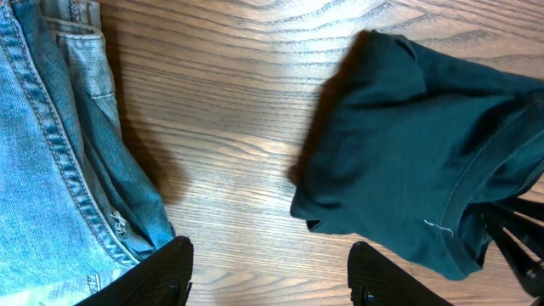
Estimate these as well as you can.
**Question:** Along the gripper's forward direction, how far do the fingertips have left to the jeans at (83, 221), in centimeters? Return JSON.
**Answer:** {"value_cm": 6.9}

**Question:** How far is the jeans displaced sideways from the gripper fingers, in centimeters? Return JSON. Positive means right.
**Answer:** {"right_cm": -12.2}

